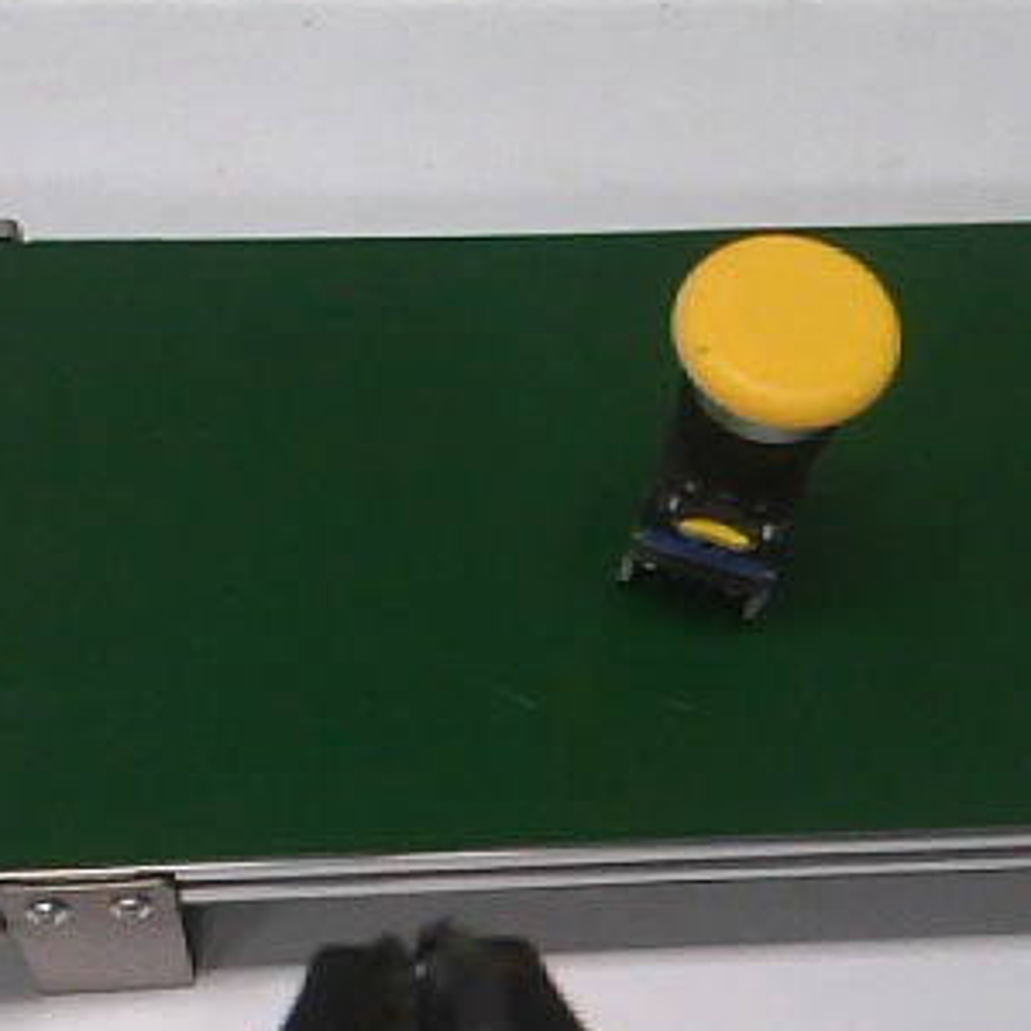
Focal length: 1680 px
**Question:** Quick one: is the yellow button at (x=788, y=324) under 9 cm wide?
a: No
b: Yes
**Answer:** b: Yes

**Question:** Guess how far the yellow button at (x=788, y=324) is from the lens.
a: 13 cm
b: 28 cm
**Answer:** b: 28 cm

